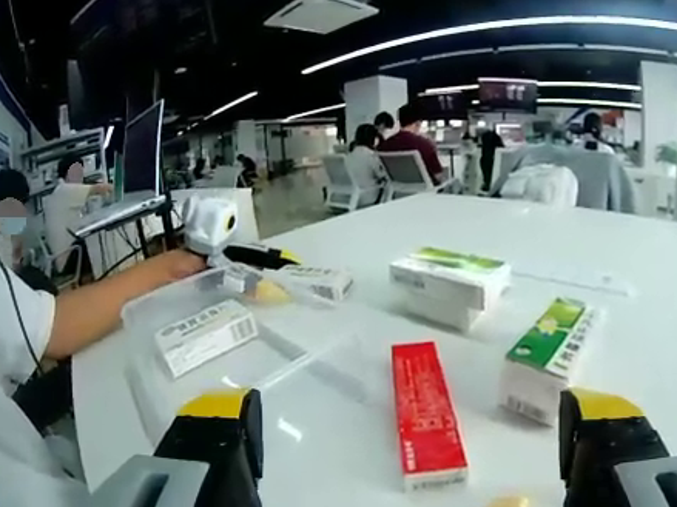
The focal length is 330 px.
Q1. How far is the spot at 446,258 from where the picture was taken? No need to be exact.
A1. 15 inches or so.

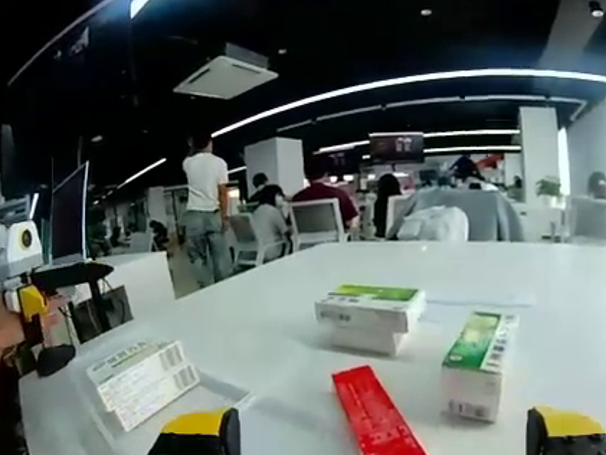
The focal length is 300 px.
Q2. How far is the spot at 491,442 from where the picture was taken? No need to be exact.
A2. 6 inches or so.

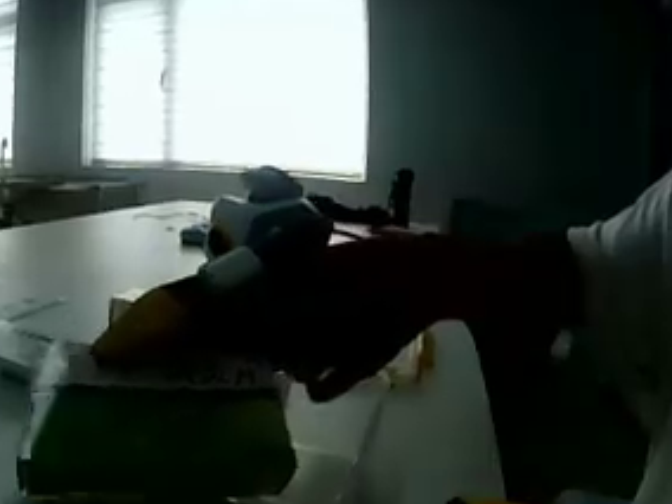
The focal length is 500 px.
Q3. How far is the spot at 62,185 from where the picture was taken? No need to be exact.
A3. 102 inches or so.

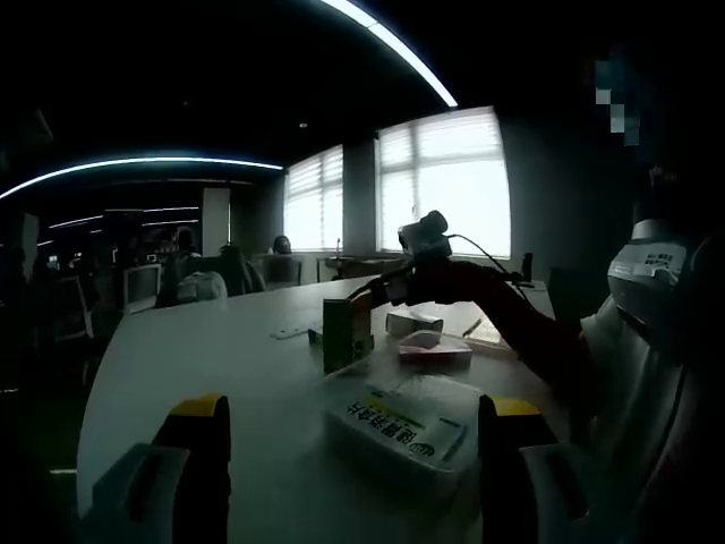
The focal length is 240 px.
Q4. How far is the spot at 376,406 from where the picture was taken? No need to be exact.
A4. 8 inches or so.

